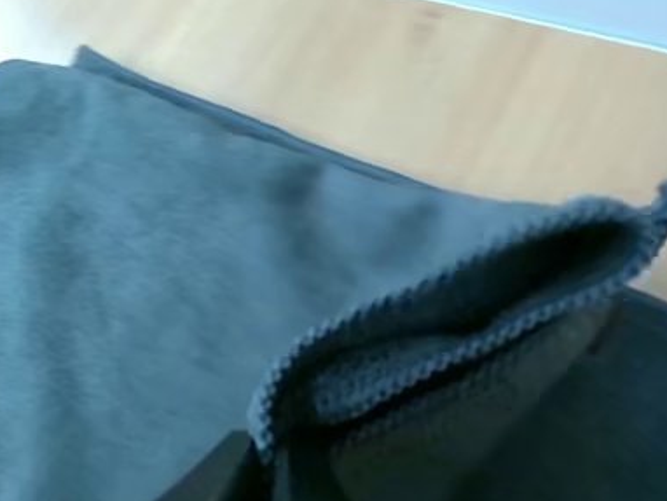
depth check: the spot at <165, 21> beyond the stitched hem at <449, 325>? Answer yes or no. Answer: Yes
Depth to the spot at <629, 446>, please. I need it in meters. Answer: Approximately 0.163m
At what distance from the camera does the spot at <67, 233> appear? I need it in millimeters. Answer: Approximately 290mm
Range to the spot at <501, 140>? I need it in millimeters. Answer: Approximately 222mm
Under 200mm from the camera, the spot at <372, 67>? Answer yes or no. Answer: No
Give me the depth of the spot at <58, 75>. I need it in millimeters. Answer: Approximately 324mm
